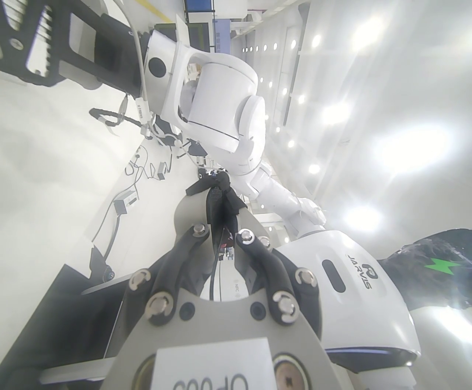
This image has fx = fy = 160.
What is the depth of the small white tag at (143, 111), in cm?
15.4
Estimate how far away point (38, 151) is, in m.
0.22
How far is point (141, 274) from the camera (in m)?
0.07
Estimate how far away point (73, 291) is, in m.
0.56
